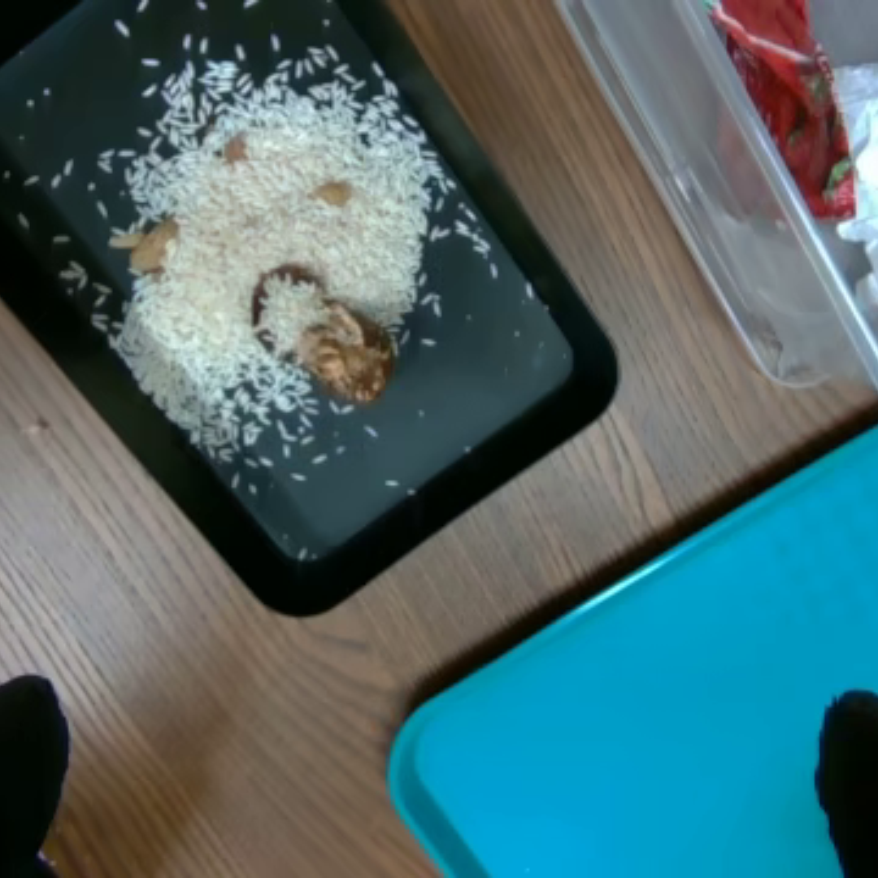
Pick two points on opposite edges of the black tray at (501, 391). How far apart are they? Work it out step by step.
Physical span ≈ 19.9 cm
Edge pixels: (71, 376), (428, 74)
Span in the image = √((428 − 71)² + (376 − 74)²) = 468 px
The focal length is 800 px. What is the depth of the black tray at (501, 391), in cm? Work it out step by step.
Depth = focal length × physical span ÷ span in the image = 800 × 19.9 ÷ 468 = 34.0 cm
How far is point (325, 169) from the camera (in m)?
0.336
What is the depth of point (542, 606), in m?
0.393
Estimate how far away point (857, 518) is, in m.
0.394
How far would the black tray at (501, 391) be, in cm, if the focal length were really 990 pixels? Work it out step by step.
Depth = focal length × physical span ÷ span in the image = 990 × 19.9 ÷ 468 = 42.1 cm
